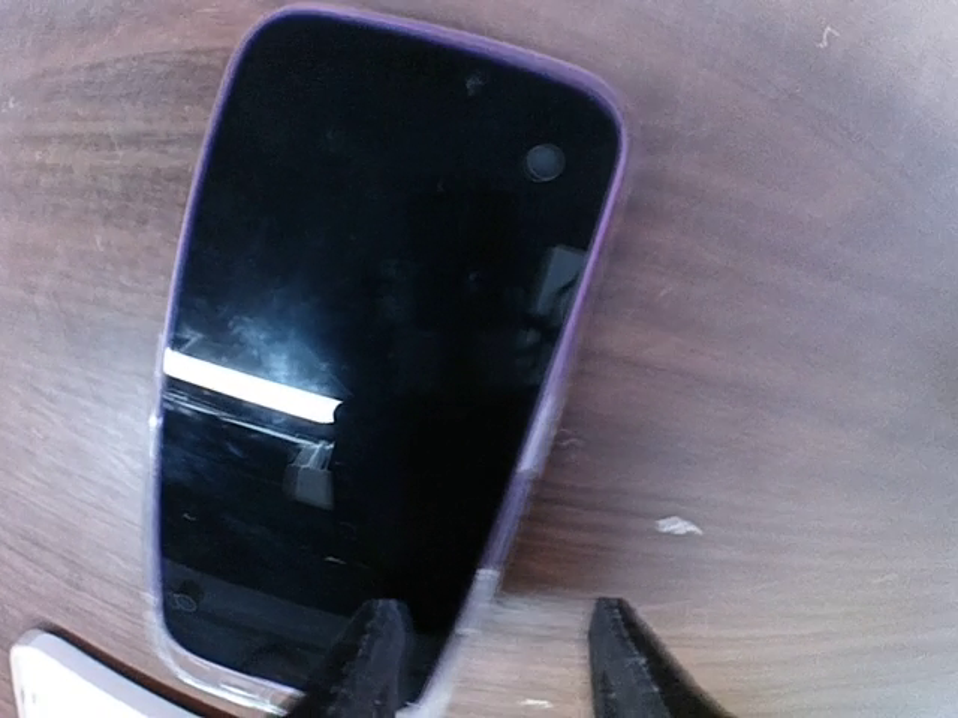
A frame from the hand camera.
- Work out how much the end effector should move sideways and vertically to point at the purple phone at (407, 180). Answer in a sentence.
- The planar move that aligns the end effector with the purple phone is 17 mm to the left and 80 mm up.
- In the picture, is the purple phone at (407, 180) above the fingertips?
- Yes.
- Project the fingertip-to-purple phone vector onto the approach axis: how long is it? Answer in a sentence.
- Along the tool axis, the purple phone sits beyond the tool tip by 37 mm.
